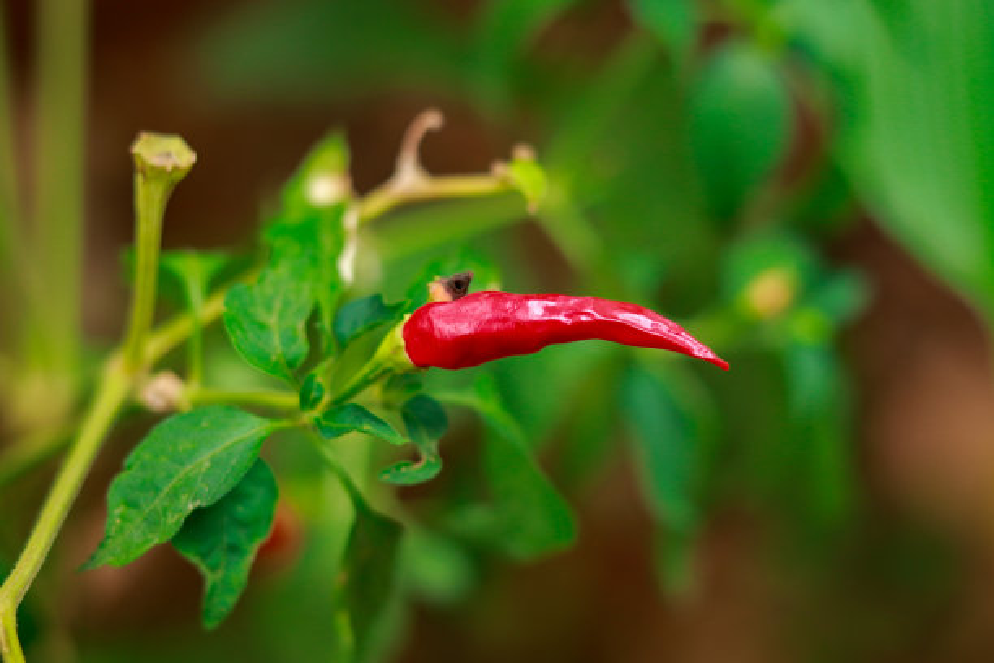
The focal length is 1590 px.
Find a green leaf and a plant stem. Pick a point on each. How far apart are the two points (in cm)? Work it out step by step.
Green leaf: pixel (668, 463), depth ~ 33.7 cm
Plant stem: pixel (148, 226), depth ~ 23.9 cm
Offset in the image plane ~ 9.9 cm
Depth offset = 33.7 - 23.9 = 9.8 cm
Distance = sqrt(offset in the image plane**2 + depth offset**2) = sqrt(9.9**2 + 9.8**2) = 13.9 cm
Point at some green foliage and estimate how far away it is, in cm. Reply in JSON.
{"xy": [177, 478], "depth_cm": 22.2}
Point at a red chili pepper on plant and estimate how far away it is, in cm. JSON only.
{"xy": [531, 327], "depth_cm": 22.3}
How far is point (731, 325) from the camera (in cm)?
36.0
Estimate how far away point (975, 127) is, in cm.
31.9
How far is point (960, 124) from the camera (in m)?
0.322
